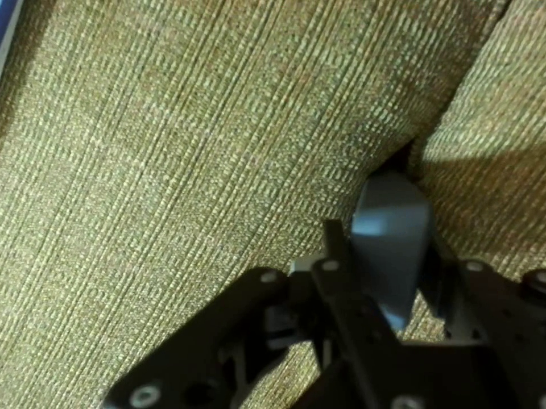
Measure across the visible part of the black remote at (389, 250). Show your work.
Real size ≈ 2.6 cm
Edges: (350, 240), (424, 259)
Size in pixels = √((424 − 350)² + (259 − 240)²) = 76 px
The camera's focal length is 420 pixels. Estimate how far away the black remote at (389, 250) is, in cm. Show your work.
Distance from the camera = focal length × real size / size in pixels = 420 × 2.6 / 76 = 14.4 cm
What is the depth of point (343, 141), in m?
0.203
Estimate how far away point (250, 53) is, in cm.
19.2
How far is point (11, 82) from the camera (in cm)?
21.1
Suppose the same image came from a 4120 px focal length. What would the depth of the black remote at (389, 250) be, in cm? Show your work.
Distance from the camera = focal length × real size / size in pixels = 4120 × 2.6 / 76 = 140.9 cm
